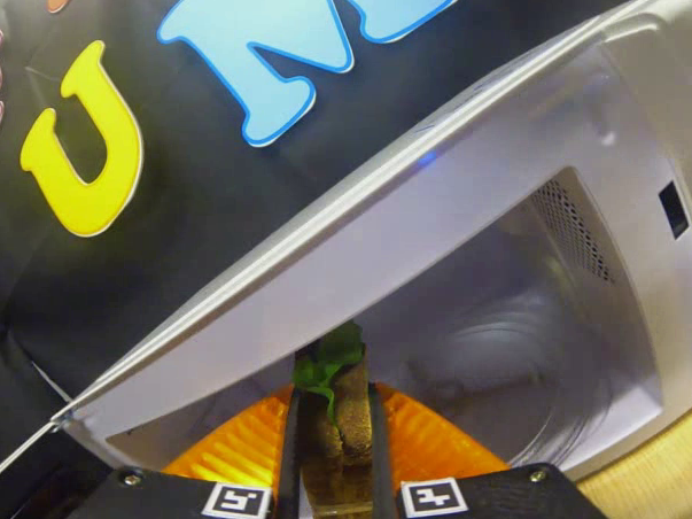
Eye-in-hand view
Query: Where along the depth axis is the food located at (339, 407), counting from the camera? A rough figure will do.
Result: about 13 centimetres
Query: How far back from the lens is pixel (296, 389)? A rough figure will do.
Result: about 13 centimetres
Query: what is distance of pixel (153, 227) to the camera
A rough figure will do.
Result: about 50 centimetres
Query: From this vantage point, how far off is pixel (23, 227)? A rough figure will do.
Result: about 54 centimetres
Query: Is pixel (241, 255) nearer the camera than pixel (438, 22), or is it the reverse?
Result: pixel (438, 22)
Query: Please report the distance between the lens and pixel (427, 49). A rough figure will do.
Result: about 37 centimetres
